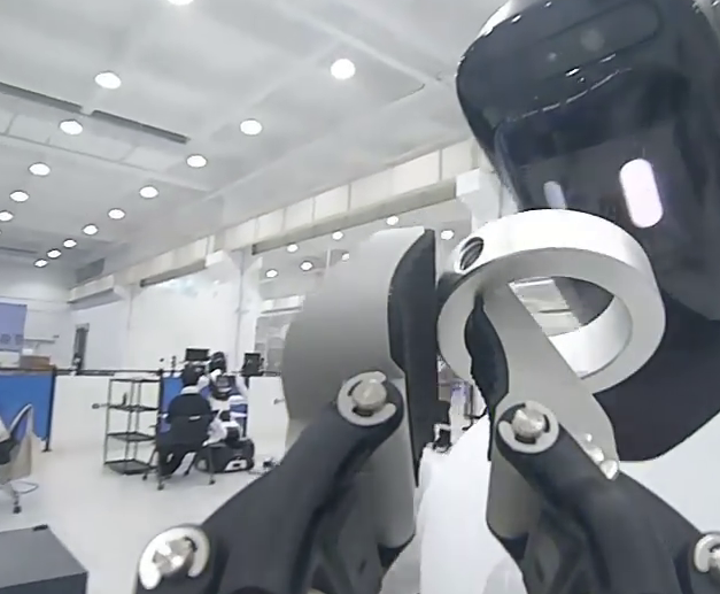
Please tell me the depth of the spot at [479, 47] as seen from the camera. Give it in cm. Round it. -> 29
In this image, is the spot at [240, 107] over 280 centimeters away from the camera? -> yes
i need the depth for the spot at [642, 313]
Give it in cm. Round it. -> 12
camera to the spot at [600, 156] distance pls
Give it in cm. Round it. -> 28
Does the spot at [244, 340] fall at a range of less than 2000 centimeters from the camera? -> yes
